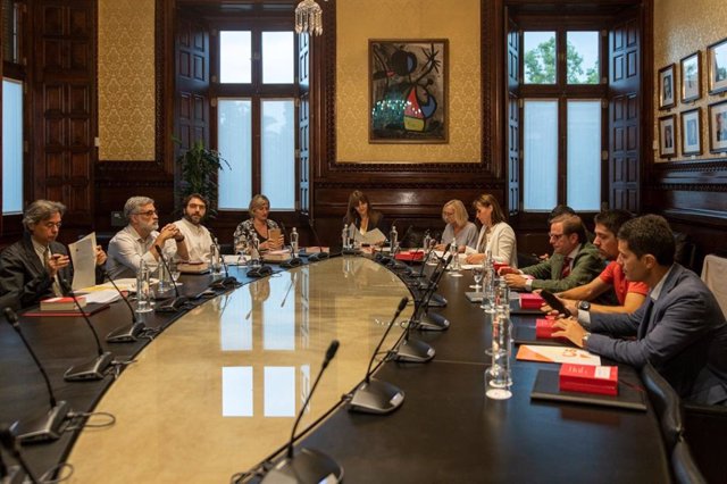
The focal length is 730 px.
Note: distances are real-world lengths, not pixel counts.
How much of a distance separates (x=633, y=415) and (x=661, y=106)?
7.09 meters

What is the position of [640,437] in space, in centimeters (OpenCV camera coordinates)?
(68, 48, 179)

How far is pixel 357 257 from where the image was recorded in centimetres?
644

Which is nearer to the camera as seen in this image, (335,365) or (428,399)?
(428,399)

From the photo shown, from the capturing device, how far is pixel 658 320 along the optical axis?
9.08 ft

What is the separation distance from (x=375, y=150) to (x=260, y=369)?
651cm

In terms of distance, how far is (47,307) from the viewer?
3518mm

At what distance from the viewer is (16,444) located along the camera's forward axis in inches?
49.7

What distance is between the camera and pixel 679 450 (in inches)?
63.6

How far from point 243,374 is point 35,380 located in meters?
0.65

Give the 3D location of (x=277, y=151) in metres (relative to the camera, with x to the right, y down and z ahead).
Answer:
(-1.11, -1.17, 9.55)

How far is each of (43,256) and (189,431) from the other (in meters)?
2.86

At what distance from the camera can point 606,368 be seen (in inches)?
88.5

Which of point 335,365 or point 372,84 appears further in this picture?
point 372,84

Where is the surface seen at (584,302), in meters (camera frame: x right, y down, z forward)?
(1.05, 0.29, 3.48)

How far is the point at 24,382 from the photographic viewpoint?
2289 mm

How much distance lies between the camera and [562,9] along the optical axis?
896 cm

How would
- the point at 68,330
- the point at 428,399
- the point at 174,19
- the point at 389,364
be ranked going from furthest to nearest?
the point at 174,19, the point at 68,330, the point at 389,364, the point at 428,399

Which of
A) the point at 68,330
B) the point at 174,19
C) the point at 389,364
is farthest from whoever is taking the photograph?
the point at 174,19

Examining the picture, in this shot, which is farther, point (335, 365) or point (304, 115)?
point (304, 115)

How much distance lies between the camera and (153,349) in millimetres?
2852

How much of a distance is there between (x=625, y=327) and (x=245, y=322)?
170 centimetres

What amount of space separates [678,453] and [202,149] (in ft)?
25.0
